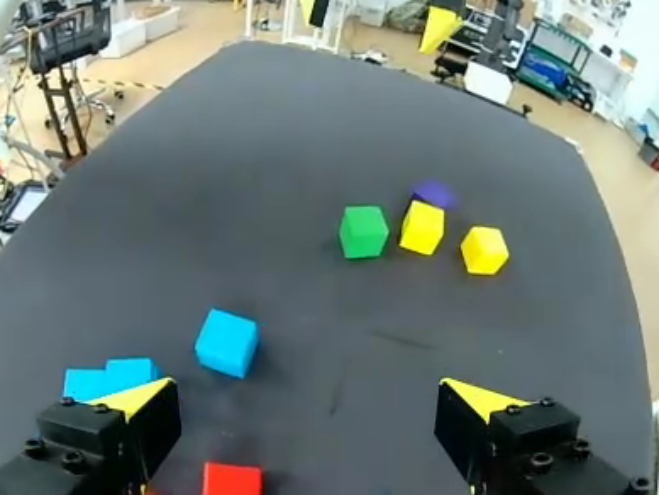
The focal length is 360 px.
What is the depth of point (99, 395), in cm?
16.2
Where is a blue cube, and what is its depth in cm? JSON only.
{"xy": [226, 346], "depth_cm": 20.3}
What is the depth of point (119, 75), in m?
1.95
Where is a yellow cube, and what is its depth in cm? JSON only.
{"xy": [424, 221], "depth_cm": 29.4}
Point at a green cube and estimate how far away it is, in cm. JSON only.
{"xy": [365, 229], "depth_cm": 27.7}
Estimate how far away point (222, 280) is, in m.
0.26
